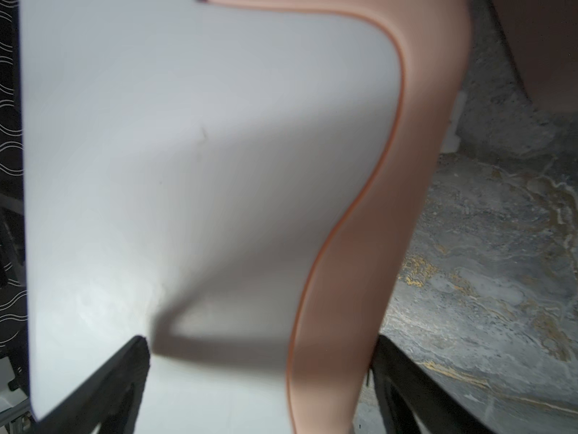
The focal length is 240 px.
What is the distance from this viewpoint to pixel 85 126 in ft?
0.234

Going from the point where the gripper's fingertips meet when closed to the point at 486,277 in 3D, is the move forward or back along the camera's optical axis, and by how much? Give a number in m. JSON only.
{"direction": "forward", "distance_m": 0.110}

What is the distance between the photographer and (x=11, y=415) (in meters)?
0.286

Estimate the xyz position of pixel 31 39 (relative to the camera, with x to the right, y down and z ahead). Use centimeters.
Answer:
(-8.2, -5.3, 6.7)

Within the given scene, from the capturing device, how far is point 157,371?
98 millimetres

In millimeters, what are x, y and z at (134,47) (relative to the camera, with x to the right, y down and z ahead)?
(-44, -45, 63)

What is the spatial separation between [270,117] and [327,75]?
0.017 meters

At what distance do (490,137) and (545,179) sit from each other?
0.138ft

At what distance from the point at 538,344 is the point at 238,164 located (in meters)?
0.252

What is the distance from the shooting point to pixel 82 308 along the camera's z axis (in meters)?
0.093

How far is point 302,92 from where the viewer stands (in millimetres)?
61

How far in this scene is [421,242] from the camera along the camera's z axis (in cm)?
22.0

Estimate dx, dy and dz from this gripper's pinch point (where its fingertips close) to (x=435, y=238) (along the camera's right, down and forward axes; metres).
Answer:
(0.129, -0.033, 0.120)

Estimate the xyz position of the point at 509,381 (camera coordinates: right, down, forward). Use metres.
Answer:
(0.164, 0.115, 0.206)

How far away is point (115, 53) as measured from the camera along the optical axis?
6.5 centimetres

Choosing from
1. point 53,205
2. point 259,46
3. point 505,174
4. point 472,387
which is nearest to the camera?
point 259,46

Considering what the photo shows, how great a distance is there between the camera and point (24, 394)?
289 mm

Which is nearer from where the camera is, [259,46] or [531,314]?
[259,46]

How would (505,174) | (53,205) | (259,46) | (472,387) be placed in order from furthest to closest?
(472,387), (505,174), (53,205), (259,46)

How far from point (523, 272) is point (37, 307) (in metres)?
0.297

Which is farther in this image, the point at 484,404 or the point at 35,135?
the point at 484,404

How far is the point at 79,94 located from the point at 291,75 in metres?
0.068

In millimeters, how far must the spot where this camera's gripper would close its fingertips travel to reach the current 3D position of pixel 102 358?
73

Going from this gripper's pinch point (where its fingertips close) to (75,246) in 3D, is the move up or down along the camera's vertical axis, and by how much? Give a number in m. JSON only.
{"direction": "up", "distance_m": 0.038}

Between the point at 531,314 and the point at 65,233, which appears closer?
the point at 65,233

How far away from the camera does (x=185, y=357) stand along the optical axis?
96mm

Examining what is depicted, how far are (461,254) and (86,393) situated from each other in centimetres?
24.2
